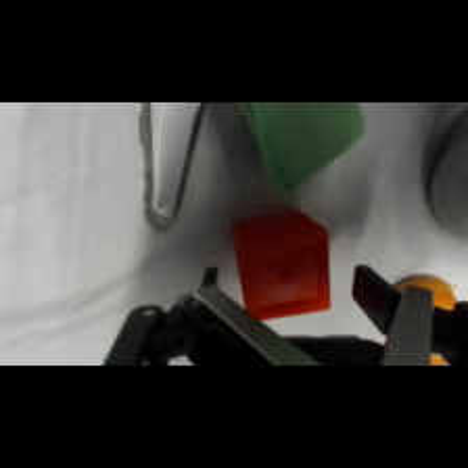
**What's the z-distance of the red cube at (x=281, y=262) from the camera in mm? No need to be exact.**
156 mm

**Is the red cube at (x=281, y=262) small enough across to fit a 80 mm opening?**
yes

